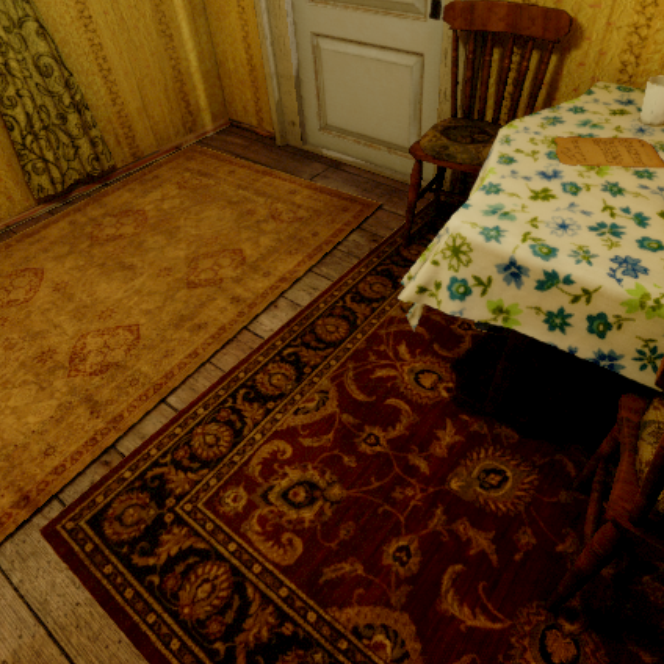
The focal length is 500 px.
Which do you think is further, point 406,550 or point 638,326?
point 406,550

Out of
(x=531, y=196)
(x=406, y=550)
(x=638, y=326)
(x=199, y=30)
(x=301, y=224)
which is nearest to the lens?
(x=638, y=326)

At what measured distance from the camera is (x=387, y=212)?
2956 mm

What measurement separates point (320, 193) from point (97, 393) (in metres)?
1.74

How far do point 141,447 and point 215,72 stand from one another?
2914 mm

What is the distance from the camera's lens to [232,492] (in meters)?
1.78

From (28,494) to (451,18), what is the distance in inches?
101

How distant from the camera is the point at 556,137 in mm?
1643

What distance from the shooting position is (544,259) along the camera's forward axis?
122cm

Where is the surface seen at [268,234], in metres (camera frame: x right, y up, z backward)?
(-0.35, 0.56, -2.85)

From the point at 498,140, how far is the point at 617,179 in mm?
424

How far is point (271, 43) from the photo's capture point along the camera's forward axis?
3.17m

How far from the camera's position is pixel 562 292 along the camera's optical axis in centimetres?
122

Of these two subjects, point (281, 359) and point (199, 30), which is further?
point (199, 30)

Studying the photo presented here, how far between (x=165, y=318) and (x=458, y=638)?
5.79 feet

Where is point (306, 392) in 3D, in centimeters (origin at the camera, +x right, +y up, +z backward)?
(-10, -24, -206)

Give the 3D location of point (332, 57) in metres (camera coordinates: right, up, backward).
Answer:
(0.01, 1.70, -3.01)

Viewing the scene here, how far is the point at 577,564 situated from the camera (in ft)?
4.13

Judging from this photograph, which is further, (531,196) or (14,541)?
(14,541)

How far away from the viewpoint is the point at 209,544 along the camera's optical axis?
5.48 feet

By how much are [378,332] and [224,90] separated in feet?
8.49

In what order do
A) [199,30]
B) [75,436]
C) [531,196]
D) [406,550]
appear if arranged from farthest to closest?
[199,30] > [75,436] > [406,550] > [531,196]

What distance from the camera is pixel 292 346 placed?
2237mm
